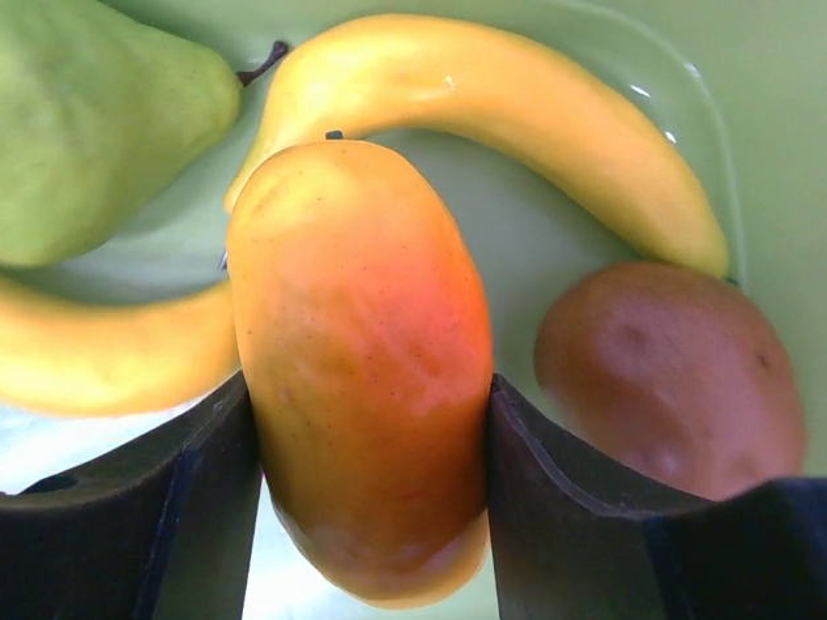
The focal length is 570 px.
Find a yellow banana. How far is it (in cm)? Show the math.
Position in the image: (395, 71)
Edges: (266, 106), (683, 160)
Apparent size = √((683 - 266)² + (160 - 106)²) = 420 px
Real size ≈ 12.3 cm
Distance from the camera = focal length × real size / apparent size = 570 × 12.3 / 420 = 16.7 cm
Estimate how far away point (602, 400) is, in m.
0.159
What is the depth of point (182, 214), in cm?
18.4
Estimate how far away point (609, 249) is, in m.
0.197
